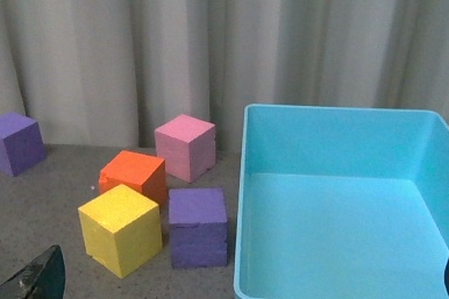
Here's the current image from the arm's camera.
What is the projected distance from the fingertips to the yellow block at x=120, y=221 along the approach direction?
around 28.3 centimetres
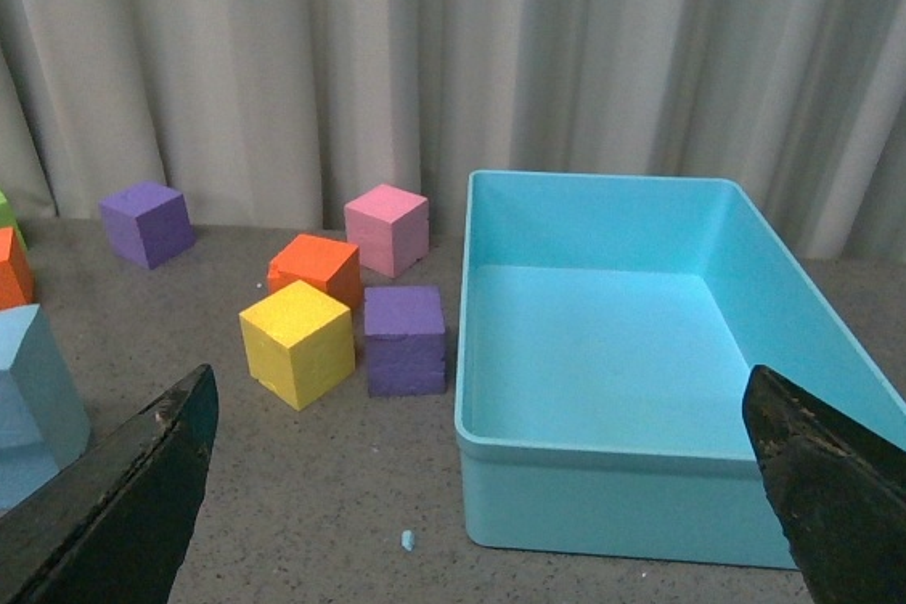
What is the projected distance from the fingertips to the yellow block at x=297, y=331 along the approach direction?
around 28.3 centimetres
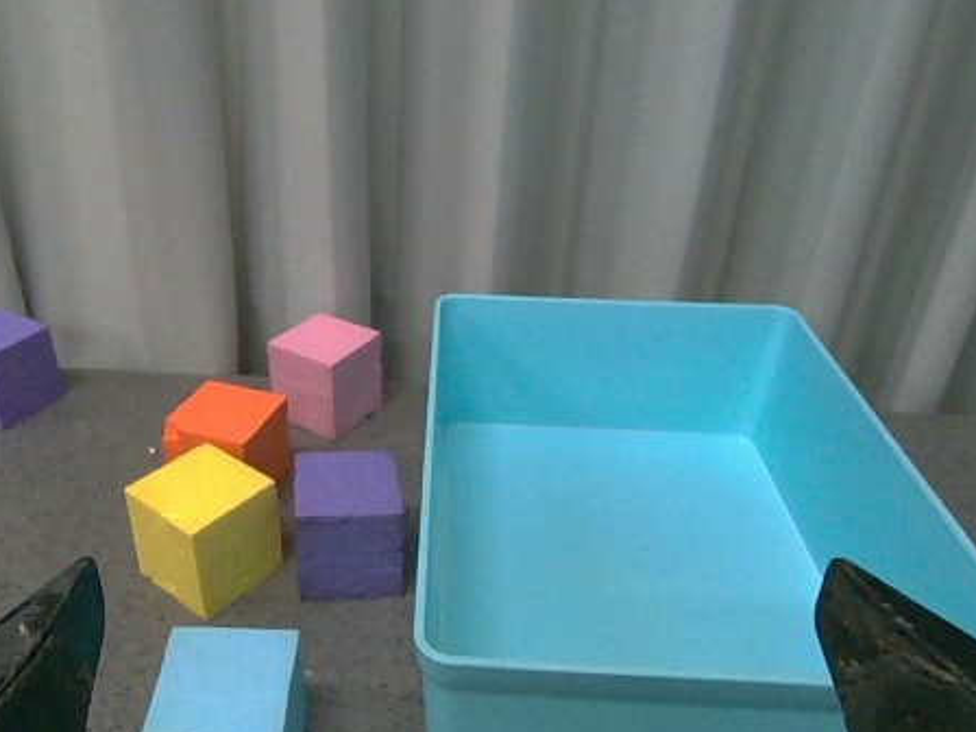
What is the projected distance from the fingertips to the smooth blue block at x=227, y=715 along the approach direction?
around 16.5 centimetres
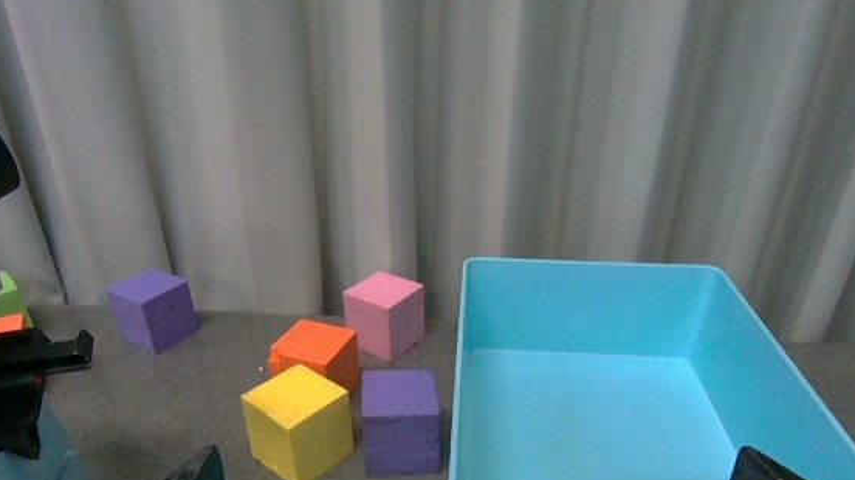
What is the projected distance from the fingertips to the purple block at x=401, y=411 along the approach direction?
around 28.7 centimetres
